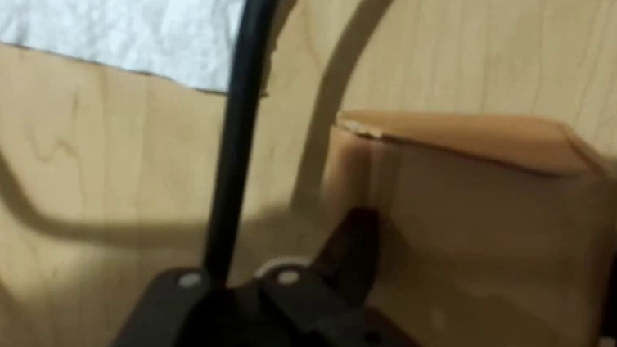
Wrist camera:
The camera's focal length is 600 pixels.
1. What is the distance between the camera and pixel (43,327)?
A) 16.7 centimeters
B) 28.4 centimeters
A
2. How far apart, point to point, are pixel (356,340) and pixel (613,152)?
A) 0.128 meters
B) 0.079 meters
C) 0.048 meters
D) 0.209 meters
A
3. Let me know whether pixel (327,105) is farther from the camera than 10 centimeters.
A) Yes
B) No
A
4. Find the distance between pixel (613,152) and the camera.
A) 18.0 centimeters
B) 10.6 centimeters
A
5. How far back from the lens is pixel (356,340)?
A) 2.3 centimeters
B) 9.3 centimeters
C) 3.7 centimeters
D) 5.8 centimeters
B
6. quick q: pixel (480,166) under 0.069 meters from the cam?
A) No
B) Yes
A
